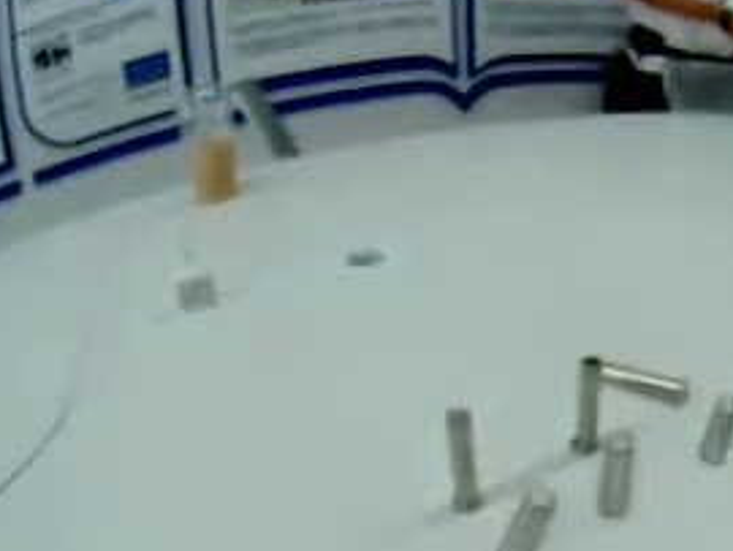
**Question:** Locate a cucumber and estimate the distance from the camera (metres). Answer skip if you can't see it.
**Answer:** skip

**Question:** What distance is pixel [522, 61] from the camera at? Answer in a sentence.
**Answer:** It's about 2.36 m away.

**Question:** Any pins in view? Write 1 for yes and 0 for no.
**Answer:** 1

